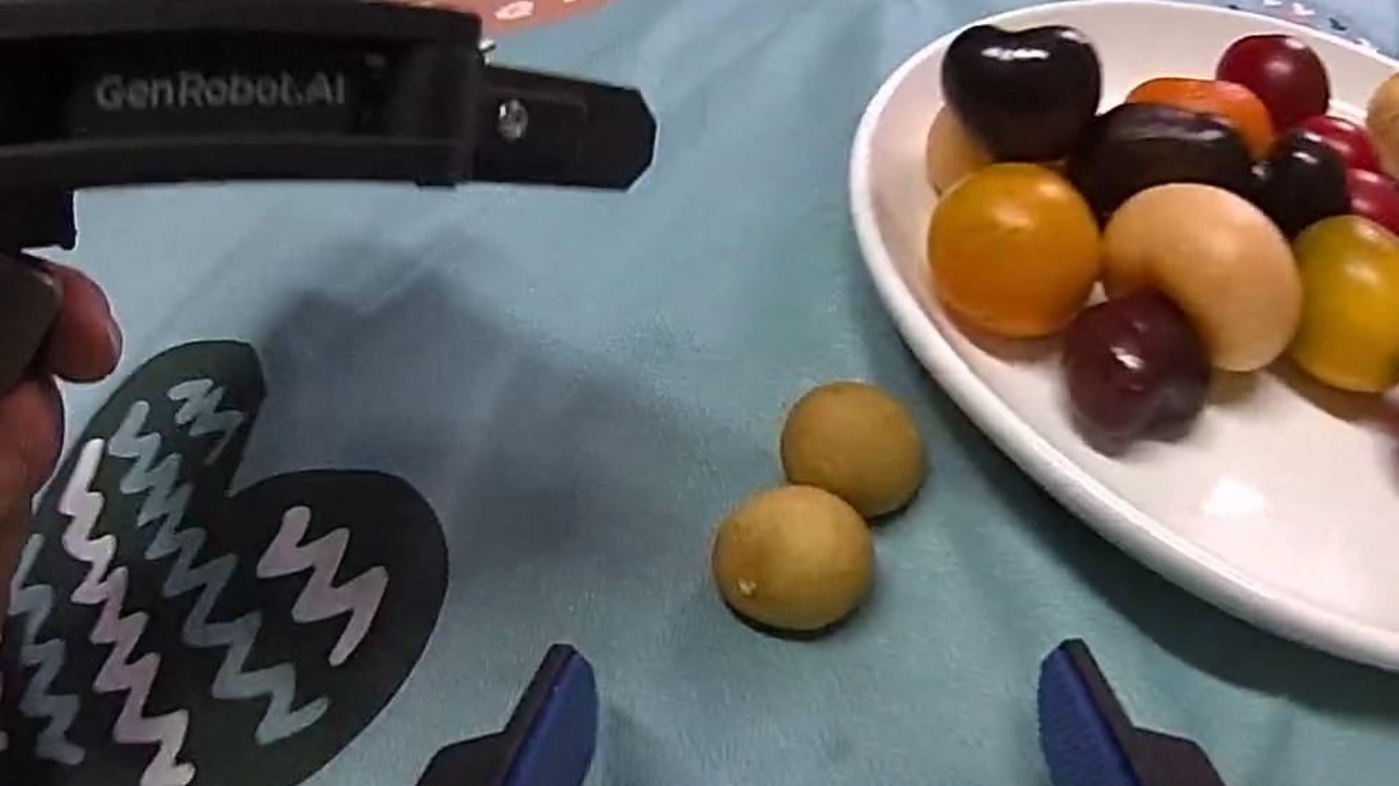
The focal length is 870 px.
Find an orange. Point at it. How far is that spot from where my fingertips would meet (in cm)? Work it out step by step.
Where the fingertips would meet: pixel (829, 678), depth: about 12.9 cm
Orange: pixel (1010, 232), depth: about 16.9 cm
Forward = object depth - fingertip depth = 16.9 - 12.9 = 4.0 cm
Right of the fingertips: about 3.7 cm
Down from the fingertips: about -7.8 cm
Straight-line distance = sqrt(forward^2 + right^2 + down^2) = sqrt(4.0^2 + 3.7^2 + (-7.8)^2) = 9.5 cm
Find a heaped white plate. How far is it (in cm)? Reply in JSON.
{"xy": [1285, 513], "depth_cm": 16.1}
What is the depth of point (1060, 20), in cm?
25.8
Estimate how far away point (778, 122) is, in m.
0.264
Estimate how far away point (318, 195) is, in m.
0.250
